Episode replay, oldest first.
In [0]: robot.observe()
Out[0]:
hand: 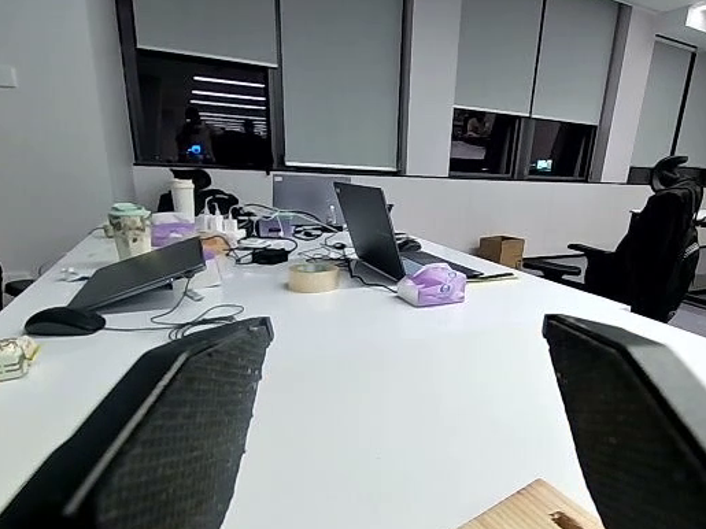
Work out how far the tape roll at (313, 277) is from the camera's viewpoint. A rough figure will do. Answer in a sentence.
The camera is 90 cm from the tape roll at (313, 277).
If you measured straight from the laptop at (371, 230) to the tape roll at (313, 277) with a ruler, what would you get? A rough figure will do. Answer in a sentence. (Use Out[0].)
That's roughly 23 cm.
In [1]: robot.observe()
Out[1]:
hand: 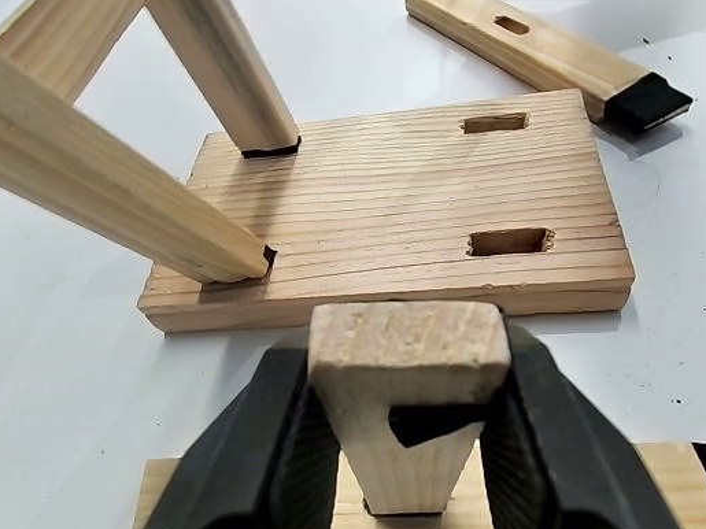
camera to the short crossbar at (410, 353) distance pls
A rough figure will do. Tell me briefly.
Close to 6 cm.
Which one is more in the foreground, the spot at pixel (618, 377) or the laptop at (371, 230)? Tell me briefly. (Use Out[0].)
Should be the spot at pixel (618, 377).
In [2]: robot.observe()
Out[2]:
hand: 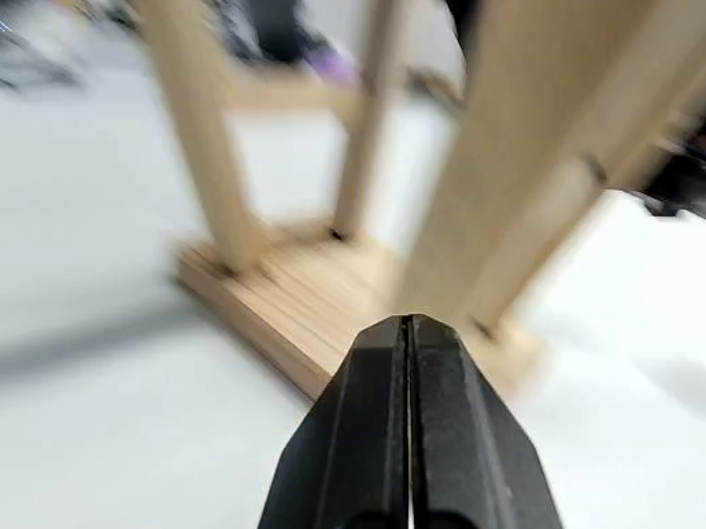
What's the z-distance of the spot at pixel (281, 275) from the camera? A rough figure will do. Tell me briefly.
Looks like 27 cm.
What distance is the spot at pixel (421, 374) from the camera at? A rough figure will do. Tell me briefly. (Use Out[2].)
7 cm from the camera.
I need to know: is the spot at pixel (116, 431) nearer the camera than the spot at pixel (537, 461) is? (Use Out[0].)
yes
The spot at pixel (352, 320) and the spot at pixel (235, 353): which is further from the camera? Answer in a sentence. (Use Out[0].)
The more distant is the spot at pixel (352, 320).
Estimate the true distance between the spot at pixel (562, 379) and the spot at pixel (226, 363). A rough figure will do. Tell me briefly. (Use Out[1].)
Roughly 16 cm.
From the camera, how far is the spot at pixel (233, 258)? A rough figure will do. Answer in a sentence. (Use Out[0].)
The camera is 119 cm from the spot at pixel (233, 258).
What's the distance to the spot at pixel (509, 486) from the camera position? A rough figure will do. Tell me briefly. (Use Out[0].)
About 34 cm.
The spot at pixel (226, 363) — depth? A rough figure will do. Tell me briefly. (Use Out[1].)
Depth: 19 cm.
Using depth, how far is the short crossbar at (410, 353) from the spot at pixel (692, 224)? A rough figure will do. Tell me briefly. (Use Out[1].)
About 19 cm, straight-line.
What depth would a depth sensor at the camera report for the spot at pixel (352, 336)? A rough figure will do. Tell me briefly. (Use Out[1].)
Estimated at 7 cm.
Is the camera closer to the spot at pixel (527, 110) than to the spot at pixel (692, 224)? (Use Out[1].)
no
